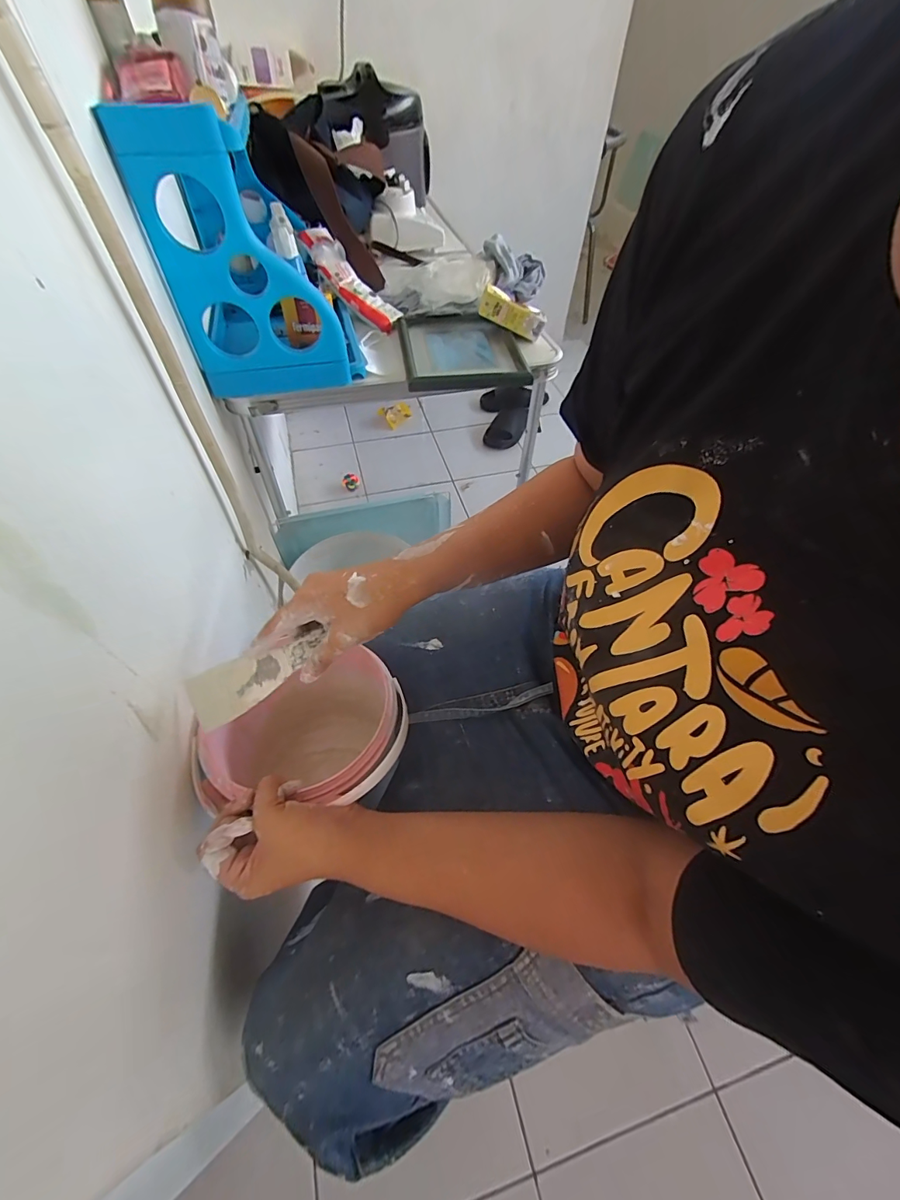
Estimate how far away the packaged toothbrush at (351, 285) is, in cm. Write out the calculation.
Edge pixels: (302, 231), (392, 331)
Real size across the view ≈ 26.3 cm
Apparent size = sqrt((392 - 302)^2 + (331 - 231)^2) = 135 px
Focal length ≈ 440 px
Depth = focal length * real size / apparent size = 440 * 26.3 / 135 = 85.7 cm
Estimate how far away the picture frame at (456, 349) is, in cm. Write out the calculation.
Edge pixels: (402, 357), (519, 347)
Real size across the view ≈ 20.9 cm
Apparent size = sqrt((519 - 402)^2 + (357 - 347)^2) = 117 px
Depth = focal length * real size / apparent size = 440 * 20.9 / 117 = 78.6 cm
